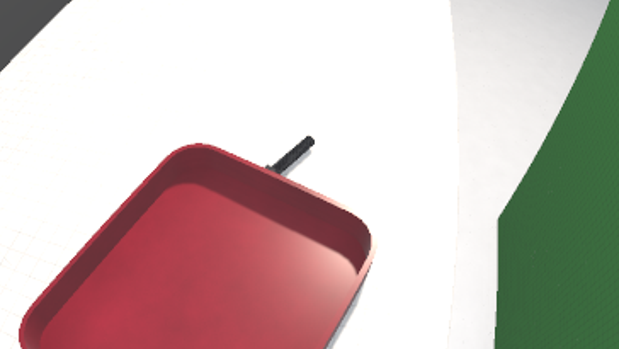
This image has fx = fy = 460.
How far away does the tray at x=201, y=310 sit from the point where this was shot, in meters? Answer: About 0.294 m.
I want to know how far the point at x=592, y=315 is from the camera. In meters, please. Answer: About 0.615 m.
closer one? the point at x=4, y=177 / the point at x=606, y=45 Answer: The point at x=4, y=177.
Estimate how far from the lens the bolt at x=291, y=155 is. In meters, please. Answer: About 0.377 m.
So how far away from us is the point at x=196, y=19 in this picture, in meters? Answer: About 0.530 m.
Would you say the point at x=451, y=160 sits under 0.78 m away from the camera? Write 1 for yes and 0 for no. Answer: 1
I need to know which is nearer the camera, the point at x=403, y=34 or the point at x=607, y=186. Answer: The point at x=403, y=34.
